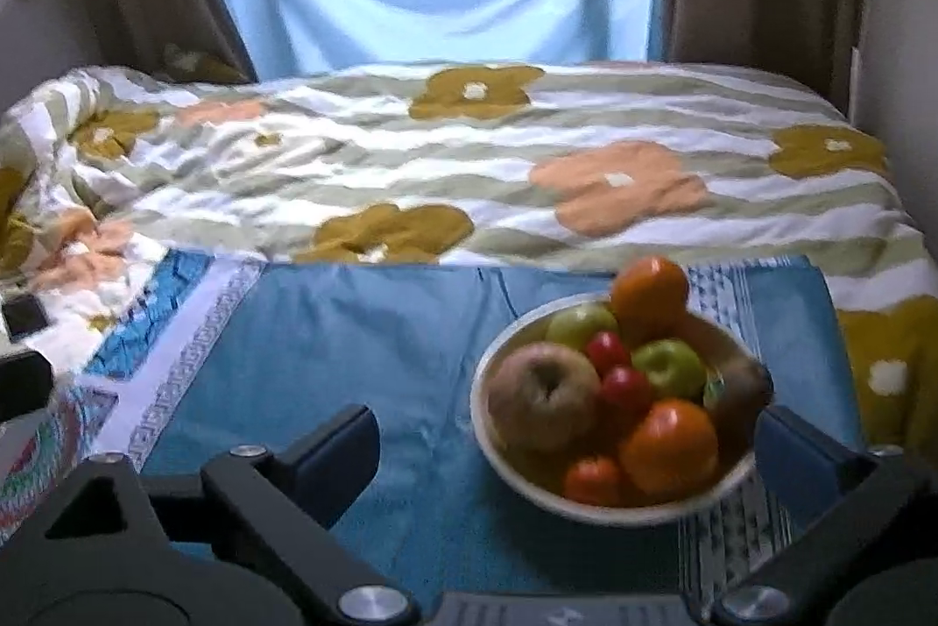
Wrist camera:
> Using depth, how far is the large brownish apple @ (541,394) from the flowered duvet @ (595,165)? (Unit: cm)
approx. 77 cm
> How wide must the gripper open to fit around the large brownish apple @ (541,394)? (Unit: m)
approx. 0.07 m
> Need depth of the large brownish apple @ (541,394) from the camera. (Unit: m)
approx. 0.39 m
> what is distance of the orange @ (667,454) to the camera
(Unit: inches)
approx. 14 in
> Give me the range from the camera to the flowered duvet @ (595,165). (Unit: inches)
approx. 44 in
